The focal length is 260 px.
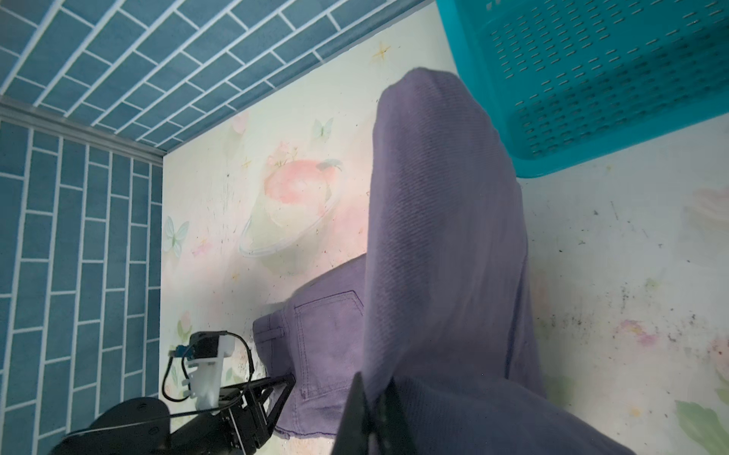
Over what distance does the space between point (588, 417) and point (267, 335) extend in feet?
1.40

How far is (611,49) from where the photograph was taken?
0.28 m

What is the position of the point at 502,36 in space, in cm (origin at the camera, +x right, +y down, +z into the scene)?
(16.8, -23.8, 32.4)

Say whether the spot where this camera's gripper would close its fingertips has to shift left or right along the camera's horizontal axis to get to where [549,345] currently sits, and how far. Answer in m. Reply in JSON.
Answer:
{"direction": "right", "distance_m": 0.195}

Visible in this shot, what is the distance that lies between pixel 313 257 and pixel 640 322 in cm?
40.4

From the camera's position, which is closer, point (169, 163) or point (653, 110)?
point (653, 110)

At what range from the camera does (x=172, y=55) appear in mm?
443

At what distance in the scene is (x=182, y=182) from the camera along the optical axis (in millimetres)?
635

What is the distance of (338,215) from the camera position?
0.41 metres

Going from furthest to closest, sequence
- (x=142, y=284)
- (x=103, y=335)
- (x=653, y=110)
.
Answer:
(x=142, y=284) → (x=103, y=335) → (x=653, y=110)

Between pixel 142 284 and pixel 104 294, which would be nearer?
pixel 104 294

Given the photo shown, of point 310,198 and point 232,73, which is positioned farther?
point 232,73

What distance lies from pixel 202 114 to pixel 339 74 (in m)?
0.37

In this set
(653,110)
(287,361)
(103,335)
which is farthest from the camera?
(103,335)

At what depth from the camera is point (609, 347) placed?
255 millimetres

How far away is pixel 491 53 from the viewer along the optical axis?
0.33 metres

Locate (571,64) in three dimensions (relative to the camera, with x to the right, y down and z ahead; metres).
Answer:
(0.227, -0.184, 0.290)

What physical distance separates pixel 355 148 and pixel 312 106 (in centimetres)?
12.7

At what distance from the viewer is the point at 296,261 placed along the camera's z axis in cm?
44.6

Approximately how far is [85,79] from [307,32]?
0.42 metres

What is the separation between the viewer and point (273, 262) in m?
0.47

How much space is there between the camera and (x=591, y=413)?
0.841ft

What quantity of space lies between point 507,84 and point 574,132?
9.4 cm

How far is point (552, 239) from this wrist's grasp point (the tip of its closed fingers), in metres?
0.28

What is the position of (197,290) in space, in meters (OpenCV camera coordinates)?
(-0.384, 0.112, 0.569)

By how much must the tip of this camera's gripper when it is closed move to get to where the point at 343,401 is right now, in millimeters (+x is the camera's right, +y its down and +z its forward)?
(-36, 162, 259)

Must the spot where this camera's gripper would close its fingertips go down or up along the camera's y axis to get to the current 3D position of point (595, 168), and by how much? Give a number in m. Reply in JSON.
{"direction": "up", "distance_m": 0.120}
